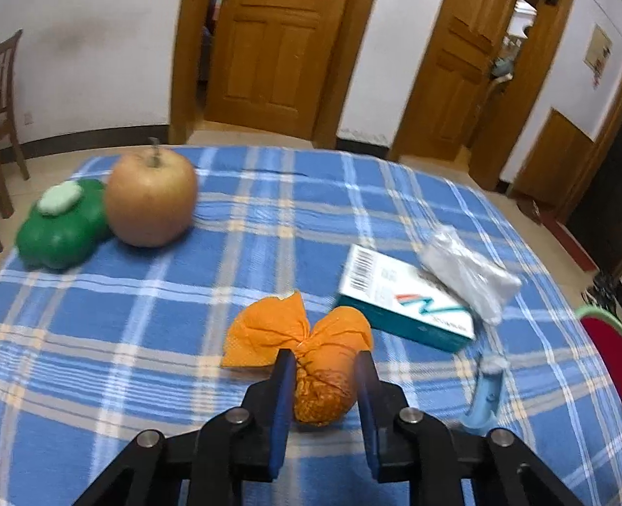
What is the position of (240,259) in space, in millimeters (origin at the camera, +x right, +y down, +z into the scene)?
(-47, 4, 198)

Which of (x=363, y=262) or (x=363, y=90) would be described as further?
(x=363, y=90)

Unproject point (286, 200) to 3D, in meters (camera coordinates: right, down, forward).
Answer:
(-0.021, -0.046, 0.262)

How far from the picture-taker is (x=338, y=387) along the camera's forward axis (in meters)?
0.111

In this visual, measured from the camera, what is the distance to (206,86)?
1.913 metres

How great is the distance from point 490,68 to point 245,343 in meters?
2.653

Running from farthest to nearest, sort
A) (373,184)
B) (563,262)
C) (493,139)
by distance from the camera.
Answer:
(493,139), (563,262), (373,184)

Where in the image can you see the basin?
(616, 349)

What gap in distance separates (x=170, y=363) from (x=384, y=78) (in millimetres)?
1765

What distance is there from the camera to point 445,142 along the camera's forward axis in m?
2.178

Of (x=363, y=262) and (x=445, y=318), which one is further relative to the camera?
(x=363, y=262)

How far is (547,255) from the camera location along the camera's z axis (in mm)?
1534

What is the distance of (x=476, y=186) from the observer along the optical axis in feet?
6.752

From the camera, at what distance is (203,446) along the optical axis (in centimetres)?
6.1

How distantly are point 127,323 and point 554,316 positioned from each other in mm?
354

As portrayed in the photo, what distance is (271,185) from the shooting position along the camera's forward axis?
27.8 centimetres

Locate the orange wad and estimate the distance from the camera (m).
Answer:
(318, 349), 0.119 m

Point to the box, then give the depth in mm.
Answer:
(406,299), 172 mm

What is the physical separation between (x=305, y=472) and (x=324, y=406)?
3.5 cm

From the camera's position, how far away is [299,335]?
125 mm
